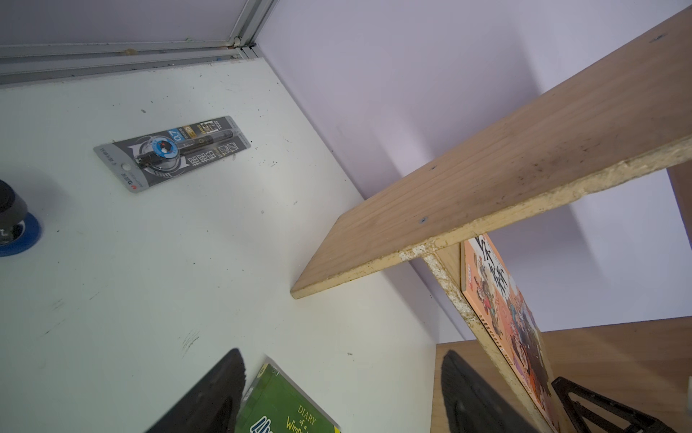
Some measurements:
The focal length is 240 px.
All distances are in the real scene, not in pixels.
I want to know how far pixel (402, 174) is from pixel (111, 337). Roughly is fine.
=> ~53 cm
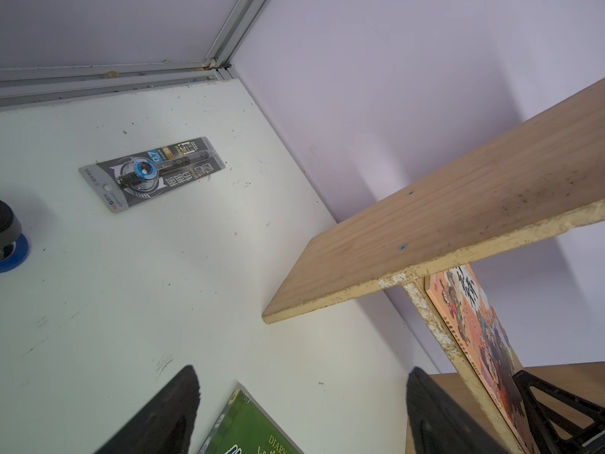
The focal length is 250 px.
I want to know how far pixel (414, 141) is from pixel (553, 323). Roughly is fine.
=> ~50 cm
